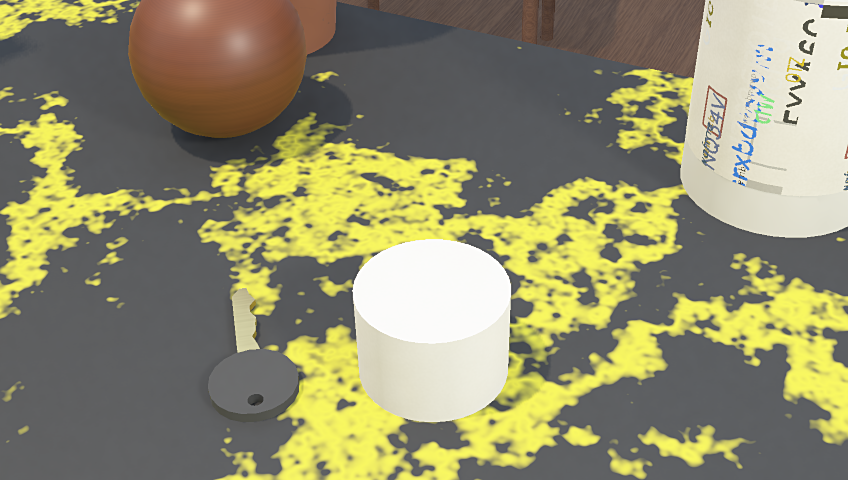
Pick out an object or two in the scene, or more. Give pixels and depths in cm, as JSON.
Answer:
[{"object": "key", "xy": [252, 373], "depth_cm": 28.0}]

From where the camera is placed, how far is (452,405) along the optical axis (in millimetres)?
267

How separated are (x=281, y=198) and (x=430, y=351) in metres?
0.107

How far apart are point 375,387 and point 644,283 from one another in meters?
0.086

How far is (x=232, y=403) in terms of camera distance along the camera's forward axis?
0.272 metres

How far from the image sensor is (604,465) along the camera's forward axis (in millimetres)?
258

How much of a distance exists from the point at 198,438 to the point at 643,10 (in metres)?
2.334

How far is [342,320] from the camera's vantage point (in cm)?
29.9

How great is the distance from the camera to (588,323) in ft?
0.973

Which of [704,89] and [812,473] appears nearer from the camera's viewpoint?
[812,473]

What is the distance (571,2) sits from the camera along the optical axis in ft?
8.221

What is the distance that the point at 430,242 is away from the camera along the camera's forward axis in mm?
283

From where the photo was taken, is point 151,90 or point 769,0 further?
point 151,90

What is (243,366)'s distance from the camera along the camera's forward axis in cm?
28.2

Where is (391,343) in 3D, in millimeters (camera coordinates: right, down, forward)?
(-8, 24, 257)

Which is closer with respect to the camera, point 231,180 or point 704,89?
point 704,89

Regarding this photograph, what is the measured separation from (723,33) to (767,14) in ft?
0.055

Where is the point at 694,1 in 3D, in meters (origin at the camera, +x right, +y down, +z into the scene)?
(0.609, -0.537, 2.497)
